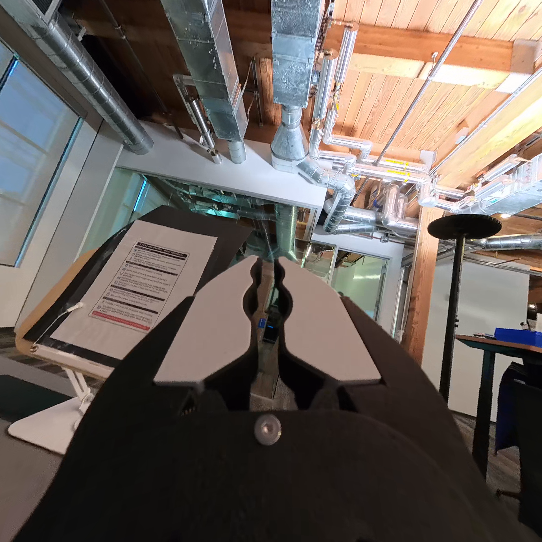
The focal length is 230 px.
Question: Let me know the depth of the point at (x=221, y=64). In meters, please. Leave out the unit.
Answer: 1.80

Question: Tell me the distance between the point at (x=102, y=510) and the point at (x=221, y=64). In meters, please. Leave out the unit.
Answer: 2.45

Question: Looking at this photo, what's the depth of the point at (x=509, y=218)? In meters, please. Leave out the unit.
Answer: 3.77

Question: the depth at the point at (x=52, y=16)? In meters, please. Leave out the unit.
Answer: 1.73

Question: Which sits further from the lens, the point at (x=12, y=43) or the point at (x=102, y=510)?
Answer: point at (x=12, y=43)

